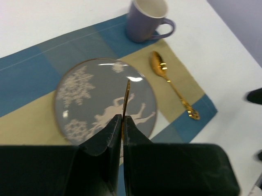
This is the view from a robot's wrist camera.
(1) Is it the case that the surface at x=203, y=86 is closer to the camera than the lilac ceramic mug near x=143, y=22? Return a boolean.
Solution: false
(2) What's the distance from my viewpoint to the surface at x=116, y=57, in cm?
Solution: It's 38.7 centimetres away.
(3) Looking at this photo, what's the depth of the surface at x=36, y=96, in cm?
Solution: The camera is 30.4 centimetres from the surface at x=36, y=96.
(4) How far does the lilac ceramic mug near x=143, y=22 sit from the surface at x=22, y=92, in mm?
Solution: Roughly 285 millimetres in a straight line.
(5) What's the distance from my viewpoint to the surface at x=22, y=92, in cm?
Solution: It's 29.9 centimetres away.
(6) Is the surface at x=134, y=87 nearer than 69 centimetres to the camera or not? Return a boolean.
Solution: true
